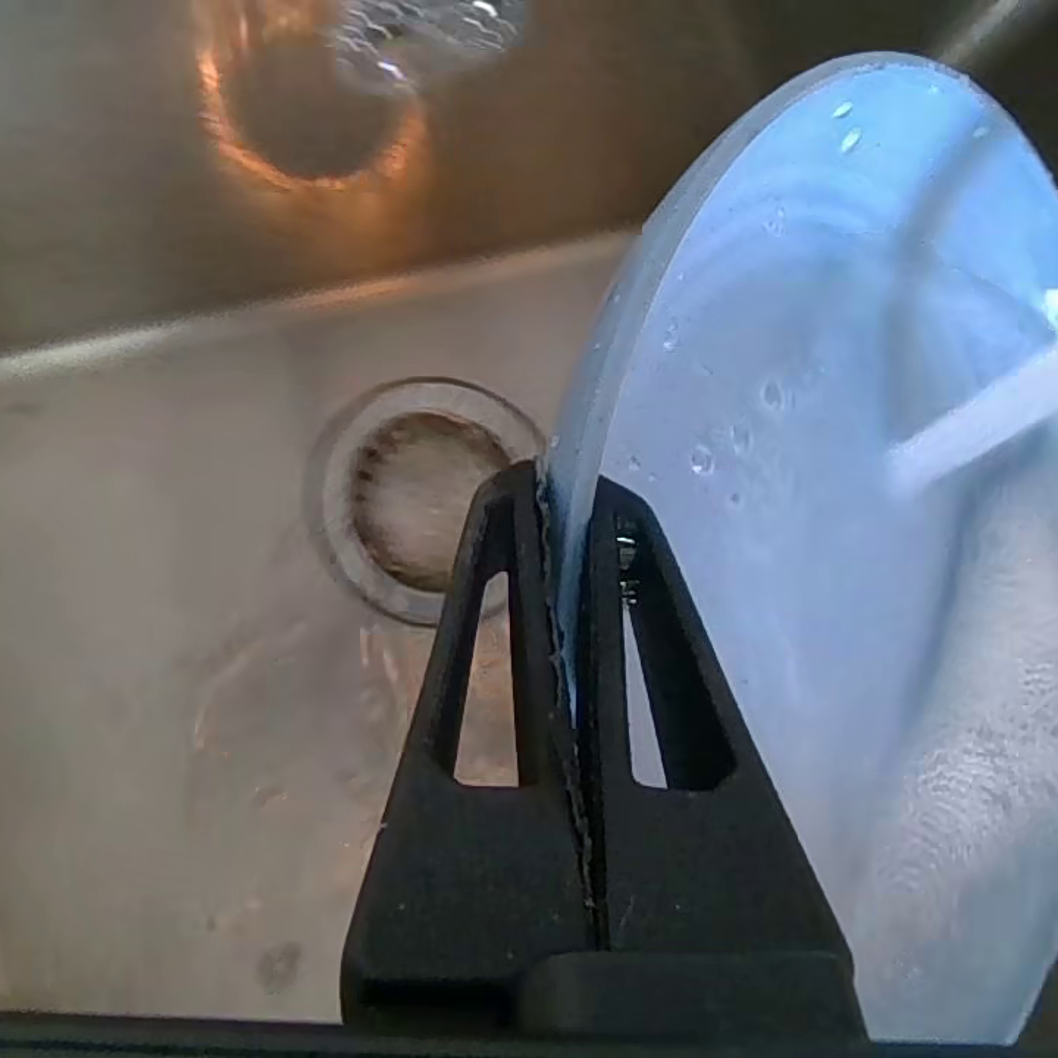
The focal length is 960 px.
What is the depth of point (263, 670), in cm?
41.7
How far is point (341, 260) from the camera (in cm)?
41.8
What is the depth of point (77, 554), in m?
0.41
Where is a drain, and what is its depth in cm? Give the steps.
Pixel: (431, 435)
Edge pixels: (351, 583), (470, 386)
Span in the image = sqrt((470 - 351)**2 + (583 - 386)**2) = 230 px
Real span ~ 11.0 cm
Distance from the camera = focal length * real span / span in the image = 960 * 11.0 / 230 = 45.9 cm
